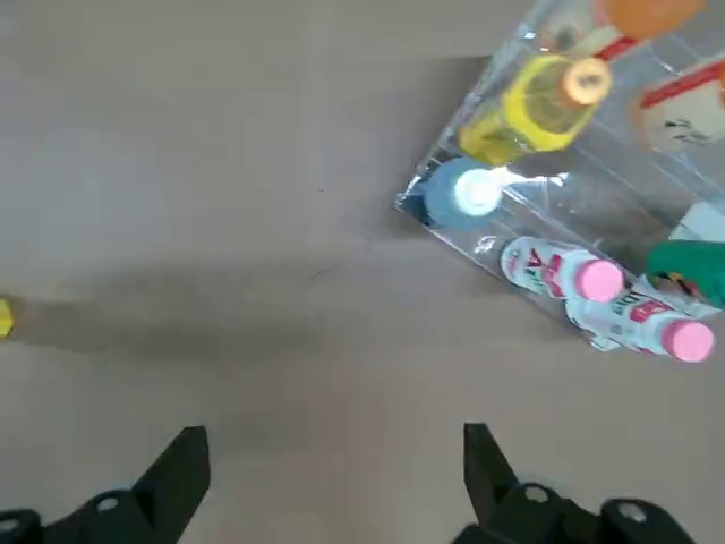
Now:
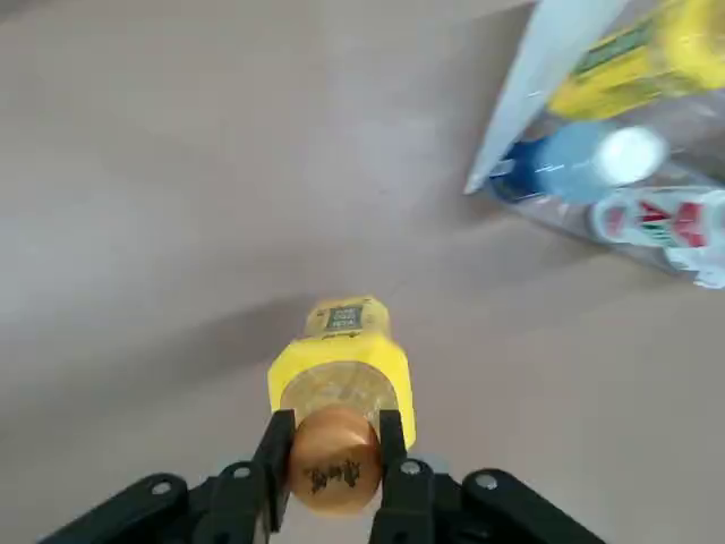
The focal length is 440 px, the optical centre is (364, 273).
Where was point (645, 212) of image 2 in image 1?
[531, 258]
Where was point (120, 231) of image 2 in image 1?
[89, 167]
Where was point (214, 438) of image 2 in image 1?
[124, 366]
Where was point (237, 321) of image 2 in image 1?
[168, 268]
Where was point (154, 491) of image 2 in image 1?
on the gripper
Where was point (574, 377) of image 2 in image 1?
[459, 401]
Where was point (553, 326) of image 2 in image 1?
[448, 348]
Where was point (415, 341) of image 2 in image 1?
[319, 328]
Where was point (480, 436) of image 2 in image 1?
[360, 431]
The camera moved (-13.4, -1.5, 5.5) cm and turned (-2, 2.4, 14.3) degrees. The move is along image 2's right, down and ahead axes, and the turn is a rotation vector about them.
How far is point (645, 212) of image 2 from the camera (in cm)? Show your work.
In image 1: (531, 258)
Lens distortion: small
With the camera's turn undone = (531, 258) rotated by (2, -2.4, -14.3) degrees = (500, 205)
Parallax in x = 500 - 645 = -145 px
Pixels from centre = 500 - 364 = 136 px
Depth = (focal length * move right - pixels from centre * move ahead) / parallax = (440 * (-13.4) - 136 * 5.5) / (-145) = (-5896 - 748) / (-145) = -6644 / (-145) = 45.8 cm
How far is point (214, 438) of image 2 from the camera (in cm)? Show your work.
In image 1: (124, 366)
Lens distortion: small
With the camera's turn undone = (124, 366) rotated by (2, -2.4, -14.3) degrees = (131, 411)
Parallax in x = 131 - 214 = -83 px
Pixels from centre = 131 - 364 = -233 px
Depth = (focal length * move right - pixels from centre * move ahead) / parallax = (440 * (-13.4) - (-233) * 5.5) / (-83) = (-5896 - (-1281.5)) / (-83) = -4614.5 / (-83) = 55.6 cm
